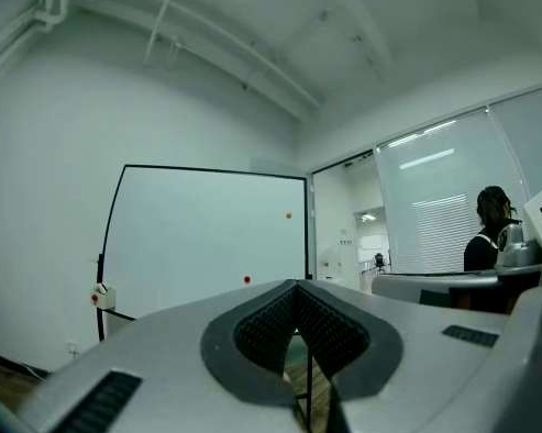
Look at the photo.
[request] Depth of point (206, 241) from the viewer? (Unit: feet) Tell me briefly.
[reply] About 2.8 ft from the camera.
[request] Depth of point (367, 131) from the viewer? (Unit: feet) Tell me briefly.
[reply] About 5.3 ft from the camera.
[request] Depth of point (243, 148) from the viewer? (Unit: feet) Tell me briefly.
[reply] About 6.4 ft from the camera.
[request] Depth of point (338, 263) from the viewer? (Unit: feet) Tell me briefly.
[reply] About 6.9 ft from the camera.
